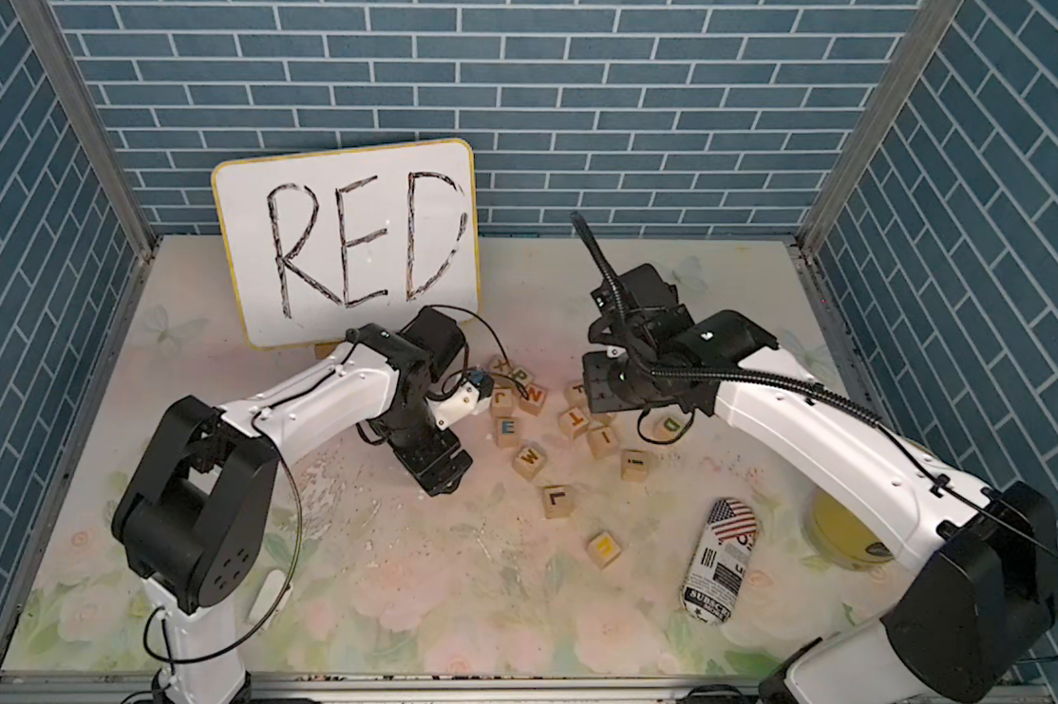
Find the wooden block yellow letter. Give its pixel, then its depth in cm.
(602, 549), 85.8 cm
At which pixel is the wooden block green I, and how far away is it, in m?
(635, 462), 0.937 m
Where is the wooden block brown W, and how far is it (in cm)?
(529, 459), 93.7 cm
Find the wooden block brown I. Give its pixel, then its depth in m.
(602, 440), 0.960 m
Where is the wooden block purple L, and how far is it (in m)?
(557, 501), 0.897 m
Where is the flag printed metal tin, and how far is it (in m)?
(731, 528), 0.876 m
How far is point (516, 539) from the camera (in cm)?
89.7
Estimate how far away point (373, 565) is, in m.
0.877
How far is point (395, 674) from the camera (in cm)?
81.3
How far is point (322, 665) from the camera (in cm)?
80.3
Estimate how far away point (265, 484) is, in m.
0.495
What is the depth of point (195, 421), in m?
0.504
